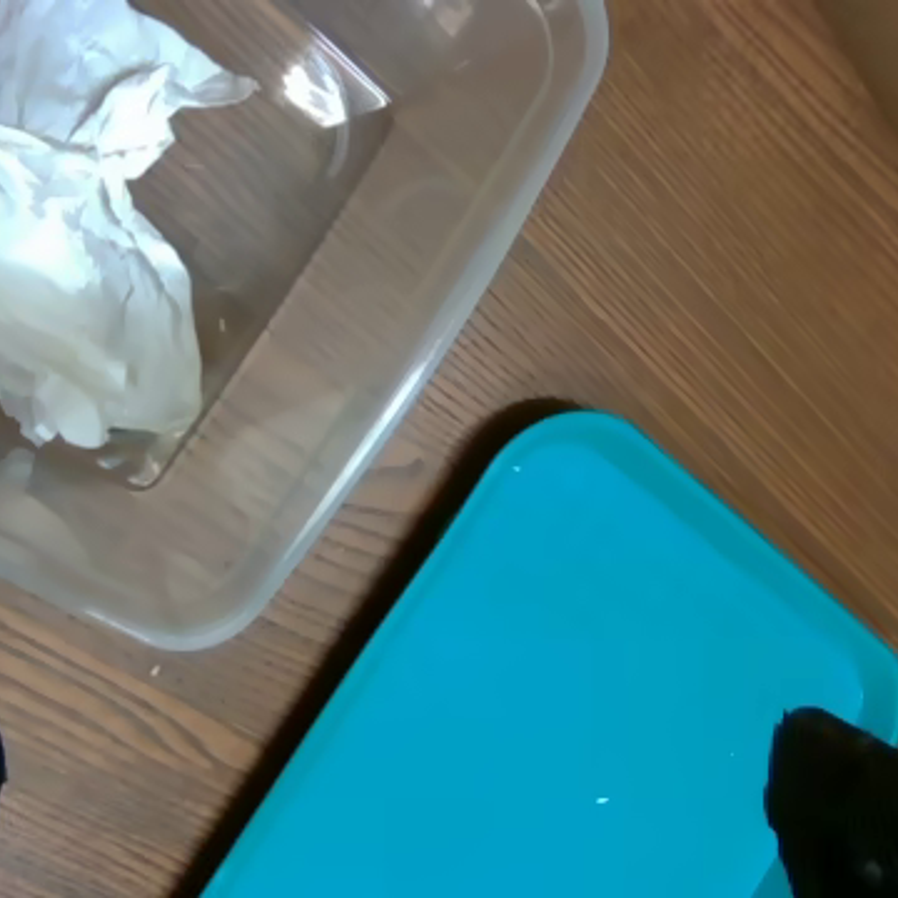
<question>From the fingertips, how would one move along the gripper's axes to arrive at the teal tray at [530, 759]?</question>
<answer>right by 63 mm; down by 199 mm; forward by 183 mm</answer>
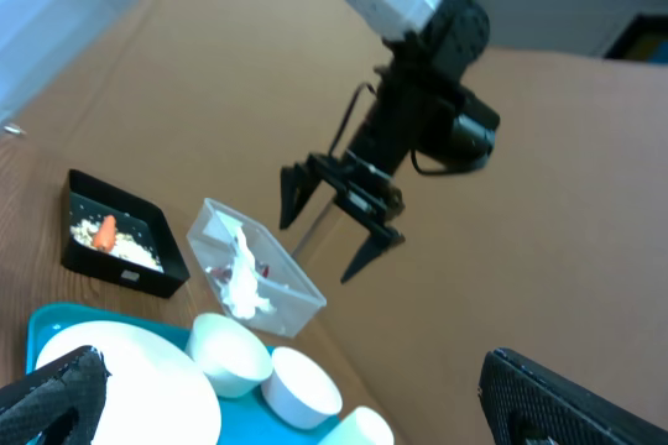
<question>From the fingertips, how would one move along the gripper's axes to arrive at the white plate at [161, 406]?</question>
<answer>left by 139 mm; down by 278 mm; forward by 226 mm</answer>
